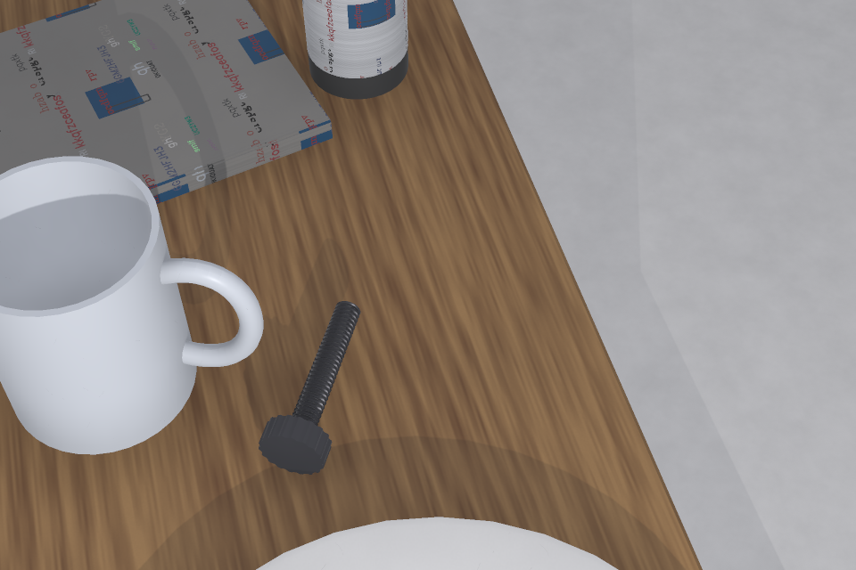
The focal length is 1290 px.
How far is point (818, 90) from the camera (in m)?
2.00
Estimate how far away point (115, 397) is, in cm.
52.5
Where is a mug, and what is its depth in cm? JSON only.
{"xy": [112, 337], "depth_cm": 49.8}
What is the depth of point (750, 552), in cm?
151.3
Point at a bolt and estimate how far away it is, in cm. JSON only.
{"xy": [300, 430], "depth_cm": 52.7}
